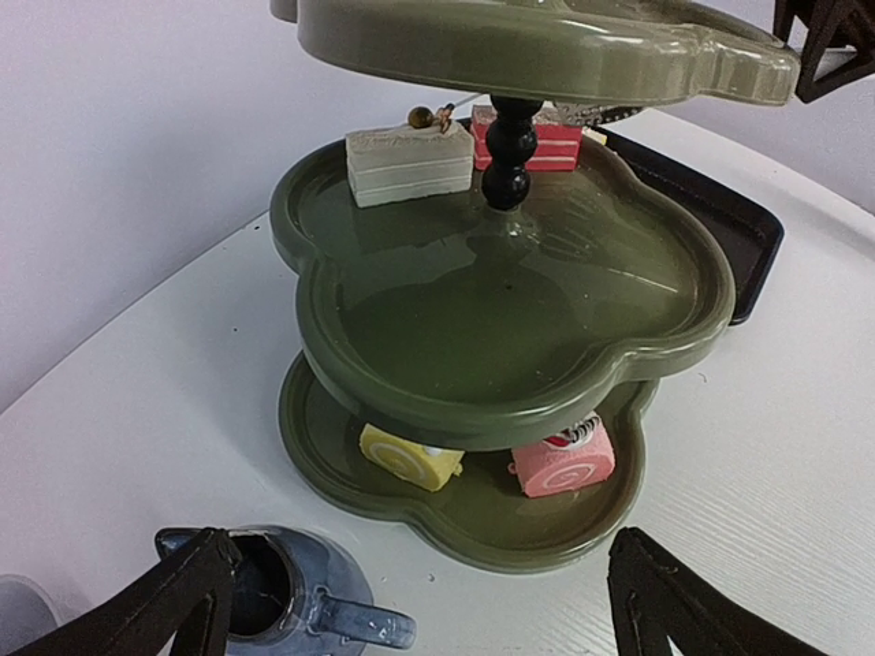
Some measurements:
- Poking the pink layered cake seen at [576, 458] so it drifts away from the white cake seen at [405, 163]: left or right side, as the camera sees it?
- Left.
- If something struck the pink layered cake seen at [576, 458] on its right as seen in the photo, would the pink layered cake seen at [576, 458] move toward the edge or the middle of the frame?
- The middle.
